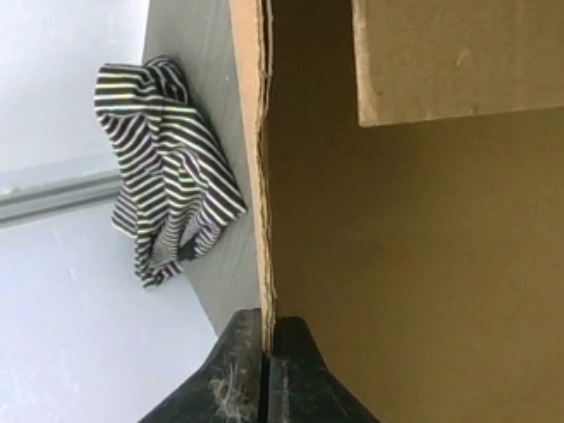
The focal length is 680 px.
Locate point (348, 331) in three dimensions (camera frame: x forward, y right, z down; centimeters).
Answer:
(18.5, 1.8, 3.3)

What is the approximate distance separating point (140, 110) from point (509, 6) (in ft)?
1.646

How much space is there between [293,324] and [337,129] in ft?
0.207

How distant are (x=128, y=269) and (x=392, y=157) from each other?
0.670 meters

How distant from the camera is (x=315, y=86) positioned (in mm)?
173

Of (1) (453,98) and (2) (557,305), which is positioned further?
(2) (557,305)

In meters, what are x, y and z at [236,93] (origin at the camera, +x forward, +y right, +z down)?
(0.550, -0.037, -0.095)

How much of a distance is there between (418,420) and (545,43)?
12.2 cm

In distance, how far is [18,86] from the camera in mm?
690

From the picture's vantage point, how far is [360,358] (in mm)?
187

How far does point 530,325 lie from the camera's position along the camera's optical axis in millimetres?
209

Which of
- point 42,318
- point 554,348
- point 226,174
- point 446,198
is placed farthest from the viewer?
point 42,318

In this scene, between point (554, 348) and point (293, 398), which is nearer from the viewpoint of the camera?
point (293, 398)

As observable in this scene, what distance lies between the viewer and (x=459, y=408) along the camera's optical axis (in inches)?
7.98

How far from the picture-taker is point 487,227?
19.8cm

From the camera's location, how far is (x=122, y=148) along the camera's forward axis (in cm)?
63.5

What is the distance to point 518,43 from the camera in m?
0.114

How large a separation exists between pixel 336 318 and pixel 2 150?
0.658 m

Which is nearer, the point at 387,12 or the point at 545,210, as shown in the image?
the point at 387,12

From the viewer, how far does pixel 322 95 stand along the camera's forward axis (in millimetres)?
174

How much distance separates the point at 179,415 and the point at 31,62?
0.660 metres

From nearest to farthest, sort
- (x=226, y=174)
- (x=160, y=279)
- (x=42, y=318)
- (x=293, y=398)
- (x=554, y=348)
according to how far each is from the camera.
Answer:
(x=293, y=398) < (x=554, y=348) < (x=226, y=174) < (x=42, y=318) < (x=160, y=279)

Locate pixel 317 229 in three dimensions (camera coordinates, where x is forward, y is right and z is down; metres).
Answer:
(0.178, 0.009, 0.005)
